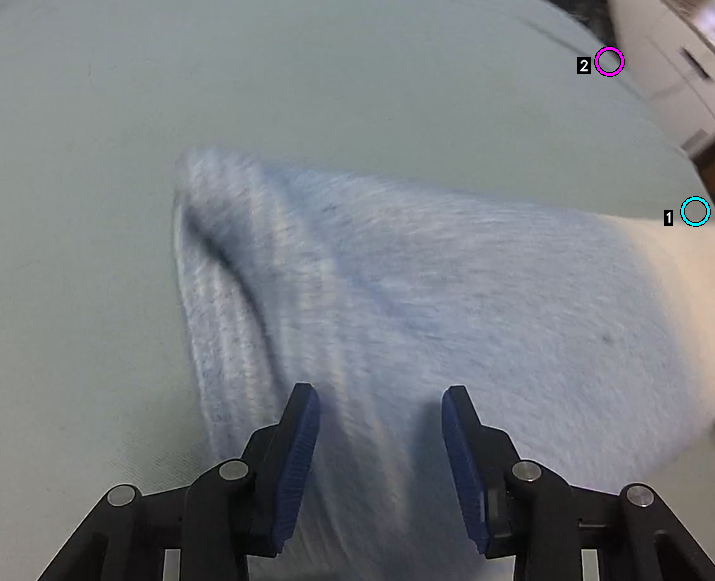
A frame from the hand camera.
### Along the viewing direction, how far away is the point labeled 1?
approximately 0.477 metres

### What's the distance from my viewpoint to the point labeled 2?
approximately 0.618 metres

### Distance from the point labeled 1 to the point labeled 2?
approximately 0.407 metres

